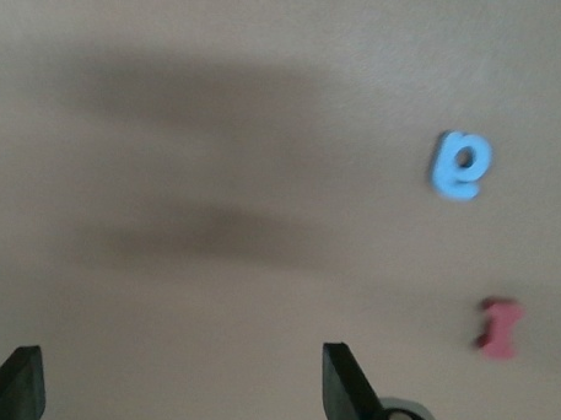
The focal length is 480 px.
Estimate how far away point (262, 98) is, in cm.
25.9
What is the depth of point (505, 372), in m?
0.270
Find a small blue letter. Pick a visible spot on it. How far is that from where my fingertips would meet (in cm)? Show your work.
Where the fingertips would meet: at (183, 351), depth ≈ 16.4 cm
Small blue letter: at (462, 163), depth ≈ 25.0 cm
Forward = object depth - fingertip depth = 25.0 - 16.4 = 8.6 cm
Right of the fingertips ≈ 14.1 cm
Down from the fingertips ≈ -6.8 cm
Distance = √(forward² + right² + down²) = √(8.6² + 14.1² + (-6.8)²) = 17.9 cm
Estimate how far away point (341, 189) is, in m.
0.263
